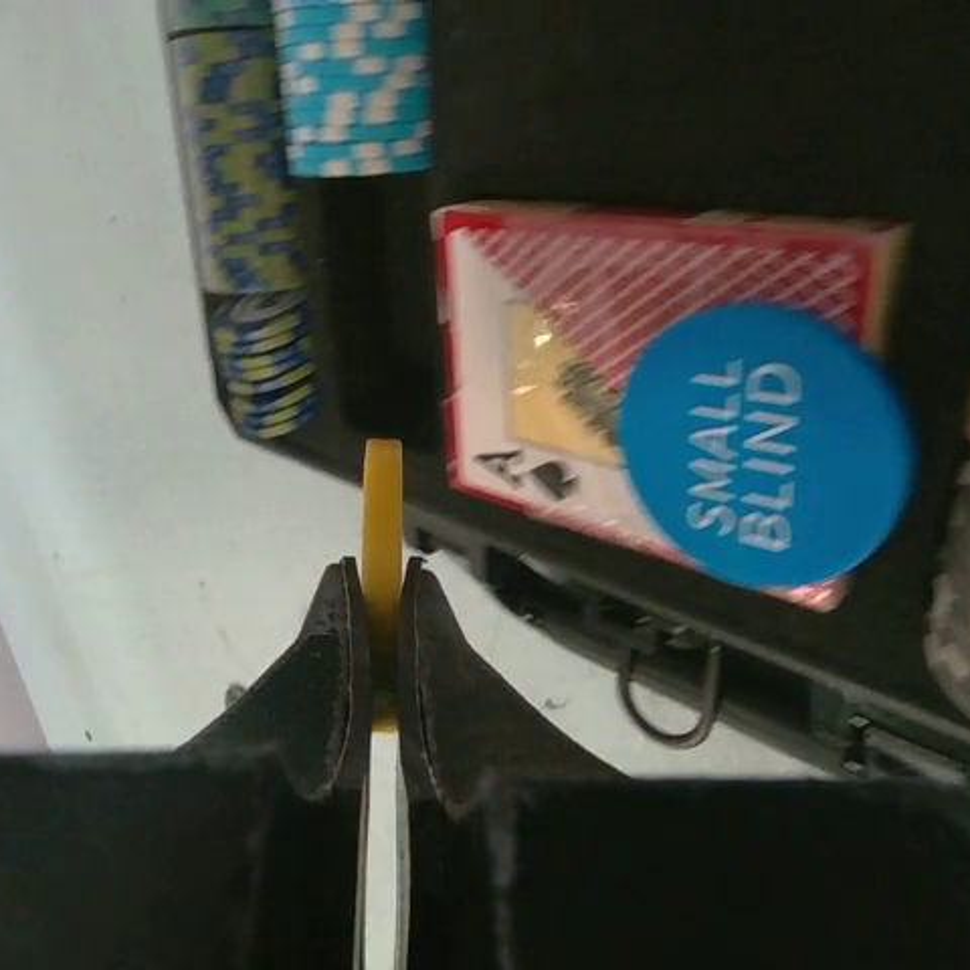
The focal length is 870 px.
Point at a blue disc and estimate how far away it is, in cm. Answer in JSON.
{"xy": [764, 433], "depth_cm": 14.2}
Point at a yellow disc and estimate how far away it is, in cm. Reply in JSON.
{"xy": [384, 479], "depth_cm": 13.5}
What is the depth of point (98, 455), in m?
0.54
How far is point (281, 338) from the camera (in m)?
0.25
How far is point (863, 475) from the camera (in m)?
0.13
